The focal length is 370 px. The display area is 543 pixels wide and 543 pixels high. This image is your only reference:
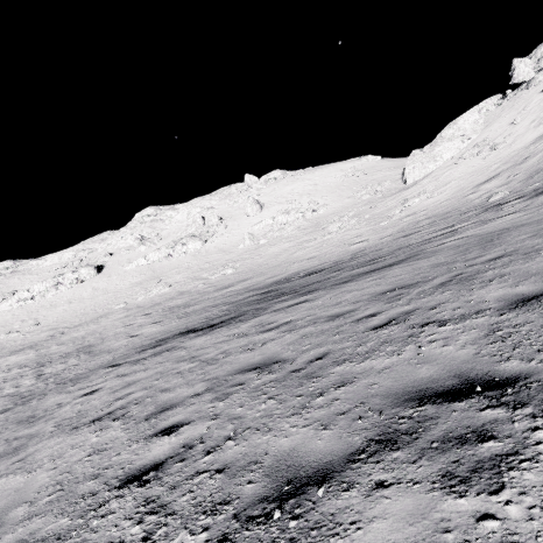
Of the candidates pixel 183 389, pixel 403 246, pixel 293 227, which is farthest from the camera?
pixel 293 227

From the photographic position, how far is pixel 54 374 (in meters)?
19.7

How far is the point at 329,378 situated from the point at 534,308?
9.02ft

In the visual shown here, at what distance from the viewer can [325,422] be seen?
360 centimetres

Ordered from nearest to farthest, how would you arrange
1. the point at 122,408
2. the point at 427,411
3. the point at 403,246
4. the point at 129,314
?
the point at 427,411
the point at 122,408
the point at 403,246
the point at 129,314

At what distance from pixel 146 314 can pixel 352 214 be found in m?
24.5

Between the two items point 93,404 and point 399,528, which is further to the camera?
point 93,404

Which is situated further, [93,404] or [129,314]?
[129,314]

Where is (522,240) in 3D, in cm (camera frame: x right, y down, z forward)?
(686, -83, 957)

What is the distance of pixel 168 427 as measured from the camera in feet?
17.6

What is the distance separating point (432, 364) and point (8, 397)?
65.8 feet

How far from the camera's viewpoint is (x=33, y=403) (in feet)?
45.7

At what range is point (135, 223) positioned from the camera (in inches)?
2745

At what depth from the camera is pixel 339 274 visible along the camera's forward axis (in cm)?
1773

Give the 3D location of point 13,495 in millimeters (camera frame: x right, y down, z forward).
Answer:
(-3517, 3094, 5453)

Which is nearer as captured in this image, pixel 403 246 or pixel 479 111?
pixel 403 246

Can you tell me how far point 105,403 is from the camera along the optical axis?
8.94 metres

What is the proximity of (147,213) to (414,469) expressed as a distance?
2896 inches

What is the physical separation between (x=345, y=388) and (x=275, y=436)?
99 centimetres

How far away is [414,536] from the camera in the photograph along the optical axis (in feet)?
6.28

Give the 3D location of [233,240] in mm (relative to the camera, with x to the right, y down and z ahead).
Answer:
(-4914, -4107, 51184)

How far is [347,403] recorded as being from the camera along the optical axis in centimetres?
381

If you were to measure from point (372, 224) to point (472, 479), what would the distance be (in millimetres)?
35527
